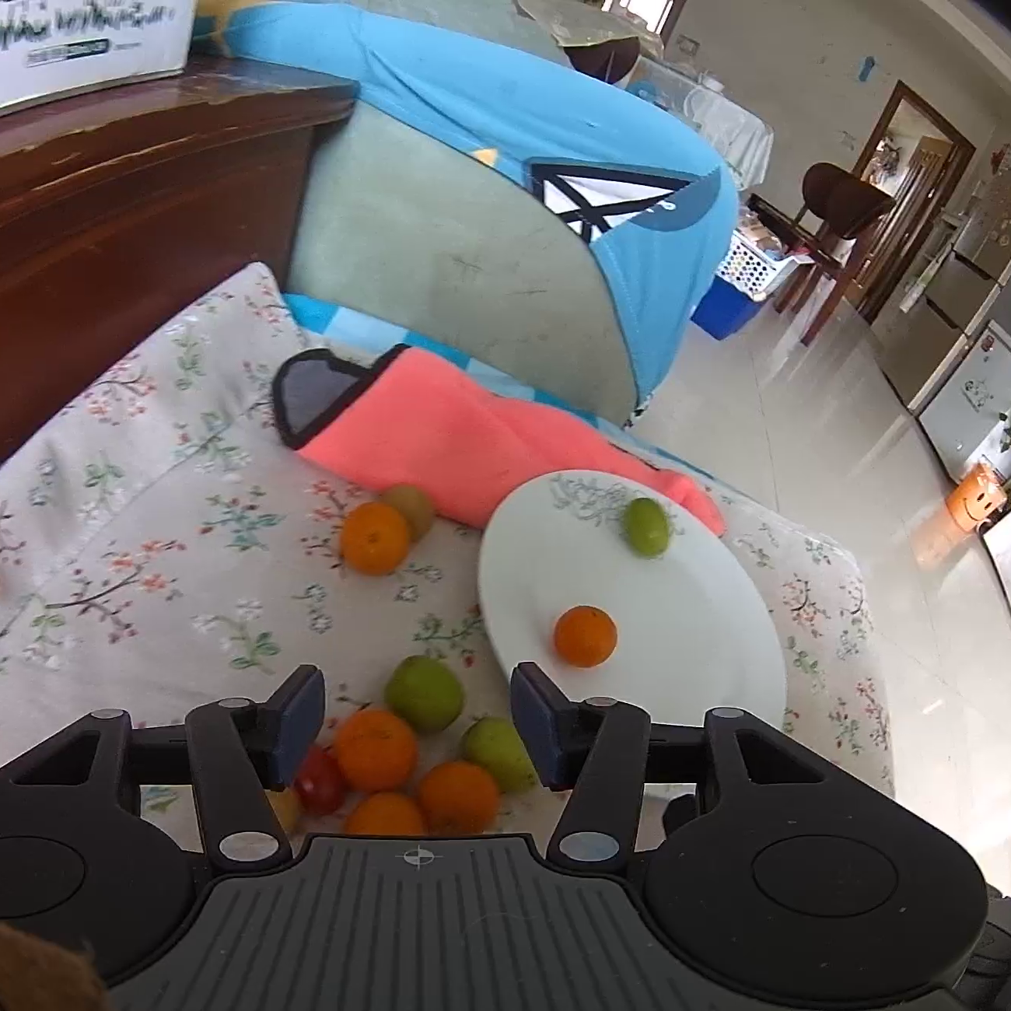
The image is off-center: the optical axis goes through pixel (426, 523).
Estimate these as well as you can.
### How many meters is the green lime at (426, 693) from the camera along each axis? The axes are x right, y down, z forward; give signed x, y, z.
[0.002, 0.062, 0.224]

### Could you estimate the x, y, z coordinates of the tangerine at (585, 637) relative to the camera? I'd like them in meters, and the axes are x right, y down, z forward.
[0.076, 0.046, 0.257]

